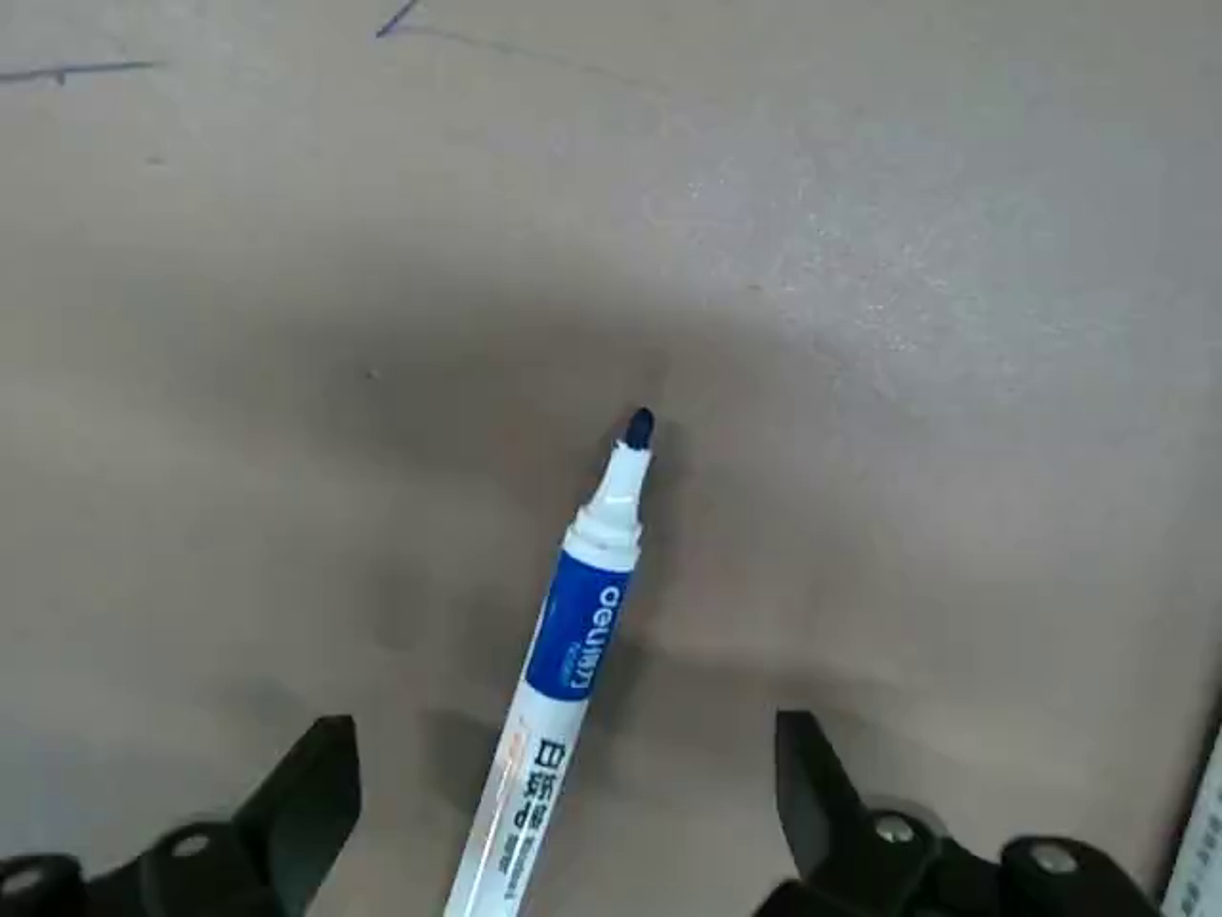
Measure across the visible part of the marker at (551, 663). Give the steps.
Physical span ≈ 1.4 cm
Opposite edges: (525, 655), (594, 678)
Span in pixels = √((594 − 525)² + (678 − 655)²) = 73 px
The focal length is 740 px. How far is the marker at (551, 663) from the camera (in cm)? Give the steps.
Depth = focal length × physical span / span in pixels = 740 × 1.4 / 73 = 14.2 cm
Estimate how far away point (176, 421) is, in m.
0.15
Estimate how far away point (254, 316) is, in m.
0.15
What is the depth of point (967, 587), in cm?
14.4
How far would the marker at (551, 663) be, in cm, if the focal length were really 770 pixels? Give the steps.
Depth = focal length × physical span / span in pixels = 770 × 1.4 / 73 = 14.8 cm
